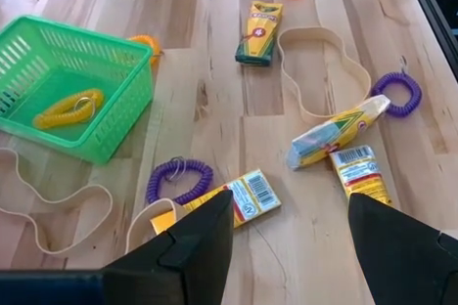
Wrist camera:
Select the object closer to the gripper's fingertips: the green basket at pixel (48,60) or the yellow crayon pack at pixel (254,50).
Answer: The yellow crayon pack
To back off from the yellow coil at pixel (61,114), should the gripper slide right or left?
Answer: Right
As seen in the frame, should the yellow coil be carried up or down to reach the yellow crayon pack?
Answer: Up
